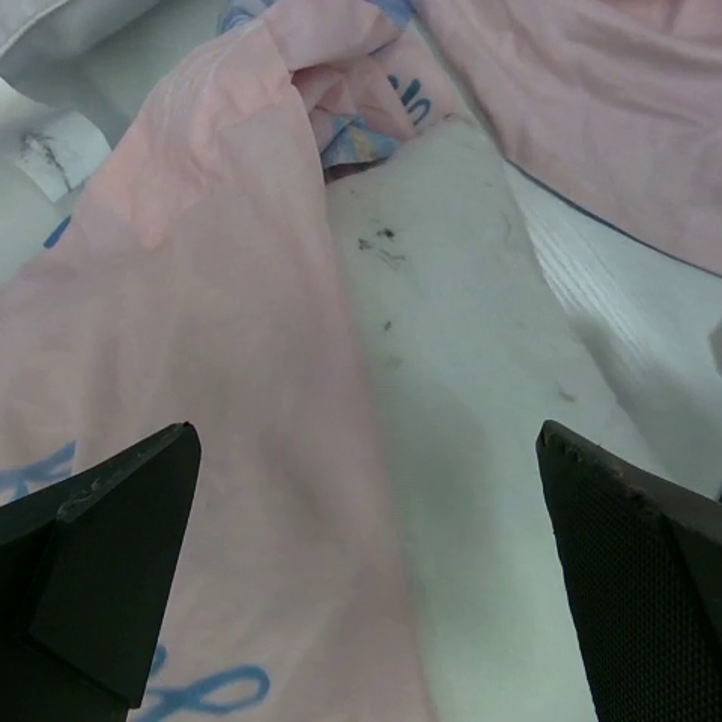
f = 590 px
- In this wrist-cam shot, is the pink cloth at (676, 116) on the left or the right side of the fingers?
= right
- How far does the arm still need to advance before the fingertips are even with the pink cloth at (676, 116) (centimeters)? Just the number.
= 22.3
